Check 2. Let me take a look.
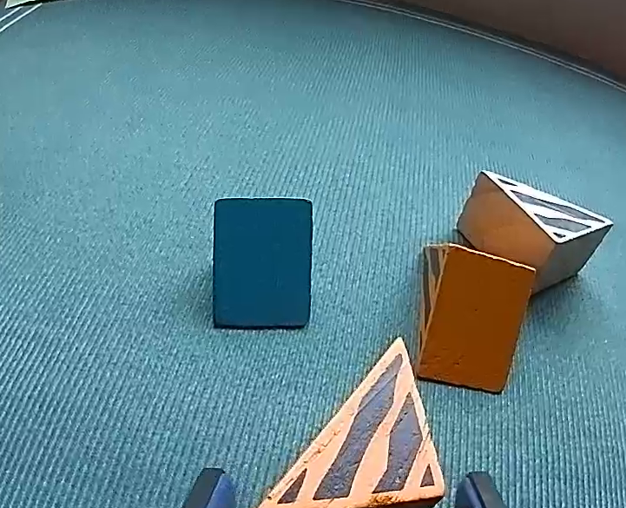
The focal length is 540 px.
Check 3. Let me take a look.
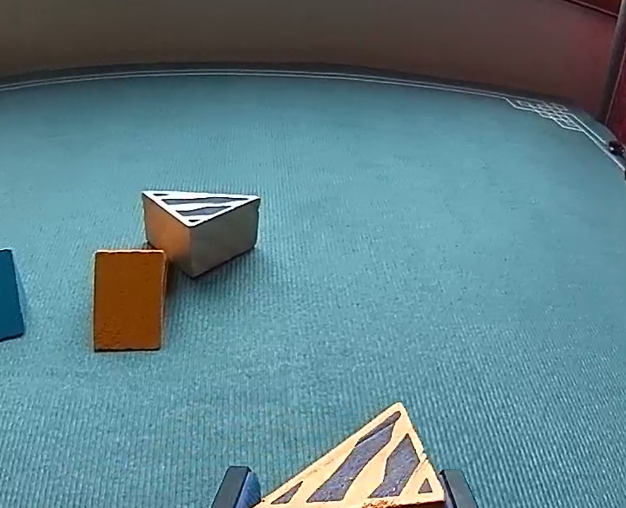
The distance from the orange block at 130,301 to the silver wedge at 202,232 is 4.7cm.
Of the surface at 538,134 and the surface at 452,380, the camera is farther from the surface at 538,134.
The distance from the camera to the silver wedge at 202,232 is 24.0cm.
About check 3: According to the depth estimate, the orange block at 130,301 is 21.3cm from the camera.
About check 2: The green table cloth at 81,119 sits 23.0cm from the camera.
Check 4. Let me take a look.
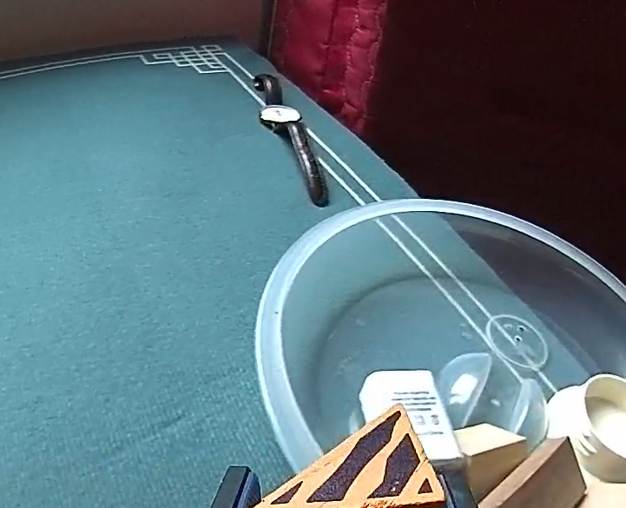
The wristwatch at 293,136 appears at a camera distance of 35.5cm.
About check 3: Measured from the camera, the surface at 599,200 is 37.9cm away.
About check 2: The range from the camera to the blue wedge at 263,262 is 15.9cm.
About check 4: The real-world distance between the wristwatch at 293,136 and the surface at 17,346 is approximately 22.0cm.
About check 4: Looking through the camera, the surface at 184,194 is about 31.3cm away.
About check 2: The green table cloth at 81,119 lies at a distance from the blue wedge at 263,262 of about 13.5cm.
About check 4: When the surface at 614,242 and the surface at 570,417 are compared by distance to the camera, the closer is the surface at 570,417.
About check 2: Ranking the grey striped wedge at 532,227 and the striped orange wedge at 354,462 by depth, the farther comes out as the grey striped wedge.
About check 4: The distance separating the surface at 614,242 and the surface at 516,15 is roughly 61.2cm.
